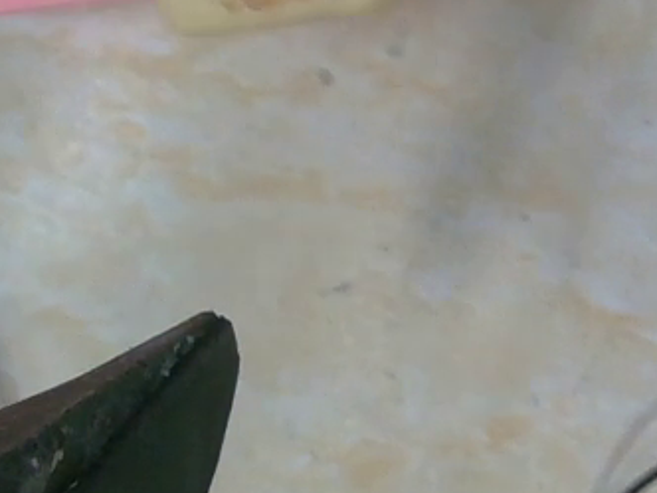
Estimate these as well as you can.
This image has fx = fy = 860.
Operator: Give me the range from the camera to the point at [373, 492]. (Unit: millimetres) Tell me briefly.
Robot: The point at [373, 492] is at a depth of 299 mm.
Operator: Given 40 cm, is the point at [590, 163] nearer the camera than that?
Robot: yes
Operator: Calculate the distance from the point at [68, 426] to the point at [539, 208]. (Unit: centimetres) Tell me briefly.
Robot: The distance of the point at [68, 426] from the point at [539, 208] is about 19.3 cm.
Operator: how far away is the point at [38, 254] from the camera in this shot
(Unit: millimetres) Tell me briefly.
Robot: The point at [38, 254] has a depth from the camera of 314 mm.
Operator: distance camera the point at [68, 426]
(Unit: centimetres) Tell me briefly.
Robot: From where the picture was taken, the point at [68, 426] is about 10.4 cm away.
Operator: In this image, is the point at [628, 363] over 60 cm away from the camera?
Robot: no
